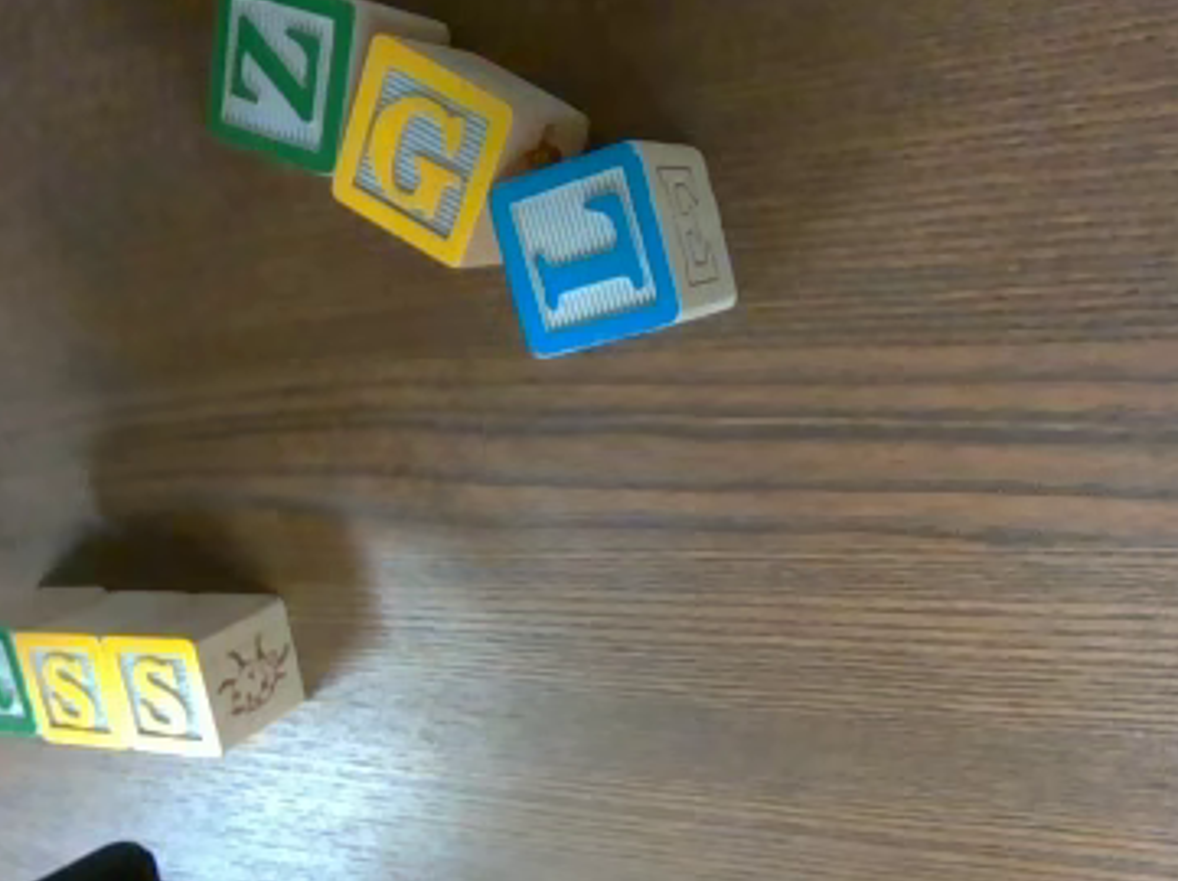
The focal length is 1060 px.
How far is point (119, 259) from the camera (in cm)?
25.5
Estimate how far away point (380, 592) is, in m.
0.255
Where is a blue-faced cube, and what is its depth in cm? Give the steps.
Pixel: (611, 230)
Edge pixels: (506, 273), (717, 215)
Size in the image = sqrt((717 - 506)^2 + (273 - 215)^2) = 219 px
Physical size ≈ 4.0 cm
Depth = focal length * physical size / size in the image = 1060 * 4.0 / 219 = 19.4 cm
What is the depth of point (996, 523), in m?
0.198
